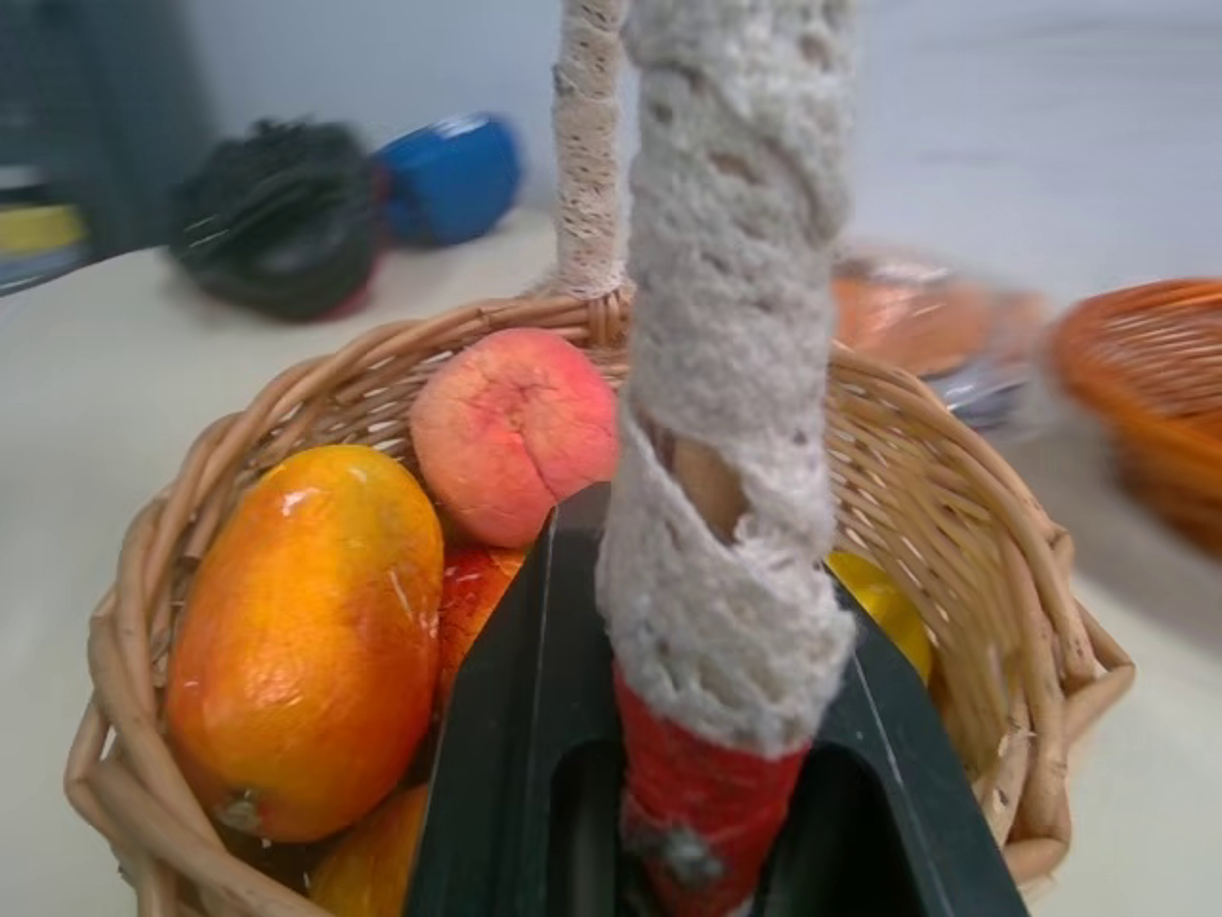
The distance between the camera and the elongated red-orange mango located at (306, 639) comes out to 6.0 inches.
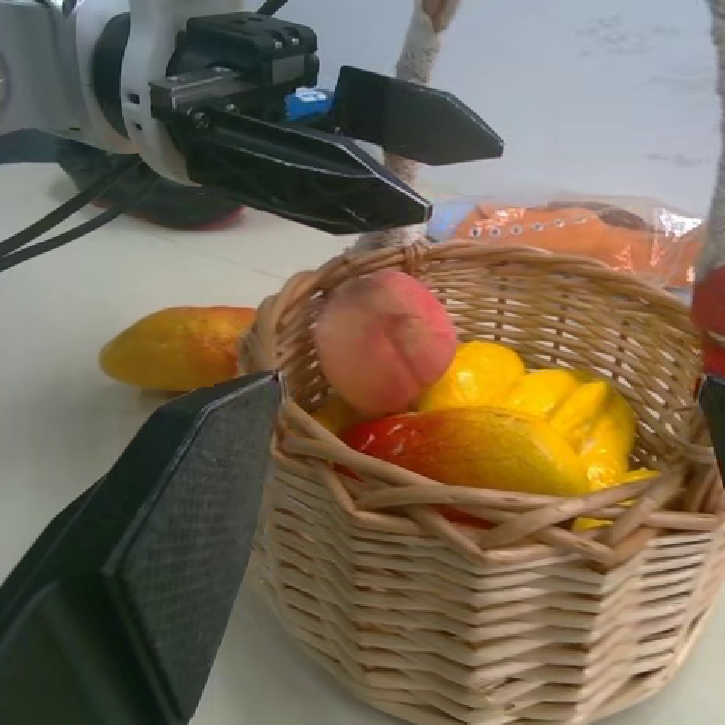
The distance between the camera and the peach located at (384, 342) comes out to 10.1 inches.
